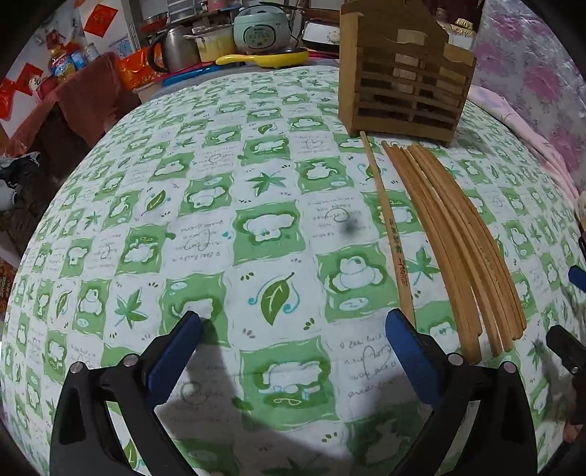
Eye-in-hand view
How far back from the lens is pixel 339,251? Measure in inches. 5.3
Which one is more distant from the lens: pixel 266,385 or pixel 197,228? pixel 197,228
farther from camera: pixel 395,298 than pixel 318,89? nope
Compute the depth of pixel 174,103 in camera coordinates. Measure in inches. 13.0
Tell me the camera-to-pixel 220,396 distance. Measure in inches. 3.5
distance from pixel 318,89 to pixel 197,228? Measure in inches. 12.3
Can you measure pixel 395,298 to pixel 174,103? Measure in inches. 19.0
